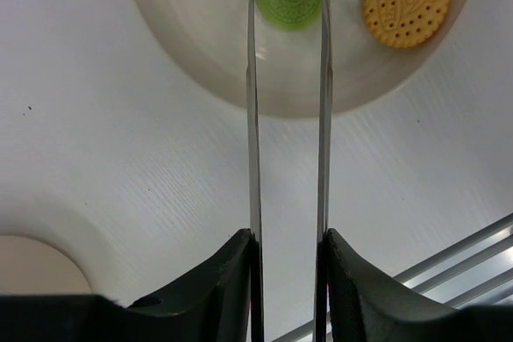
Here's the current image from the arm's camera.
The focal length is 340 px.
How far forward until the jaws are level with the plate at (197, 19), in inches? about 5.2in
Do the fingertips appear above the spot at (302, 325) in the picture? yep
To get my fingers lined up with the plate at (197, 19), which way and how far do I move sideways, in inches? 2.2in to the left
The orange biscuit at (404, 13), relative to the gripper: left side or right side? right
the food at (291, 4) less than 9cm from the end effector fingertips nope
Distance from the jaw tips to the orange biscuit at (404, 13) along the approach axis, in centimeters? about 11.9cm
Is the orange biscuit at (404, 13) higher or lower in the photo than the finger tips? higher
